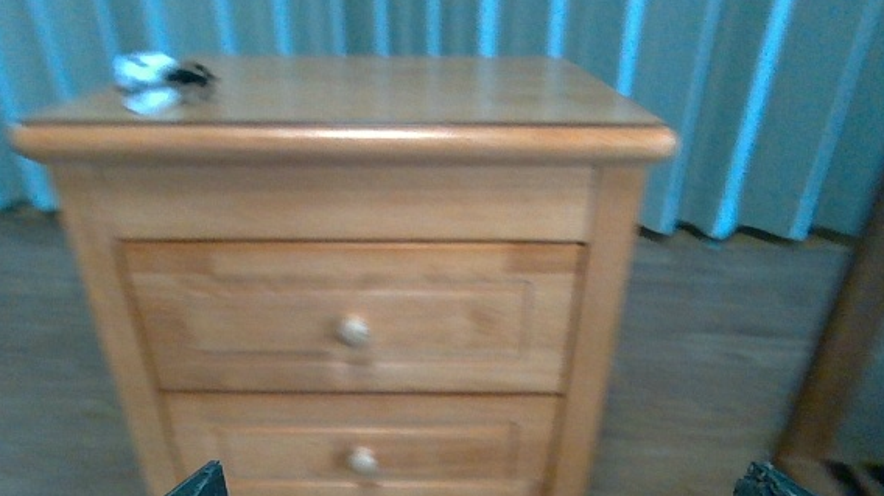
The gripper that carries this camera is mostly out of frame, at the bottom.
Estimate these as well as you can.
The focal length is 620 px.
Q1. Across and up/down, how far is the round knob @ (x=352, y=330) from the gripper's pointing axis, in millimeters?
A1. left 67 millimeters / down 186 millimeters

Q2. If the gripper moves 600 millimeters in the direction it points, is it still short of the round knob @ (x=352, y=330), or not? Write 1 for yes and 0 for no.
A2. 0

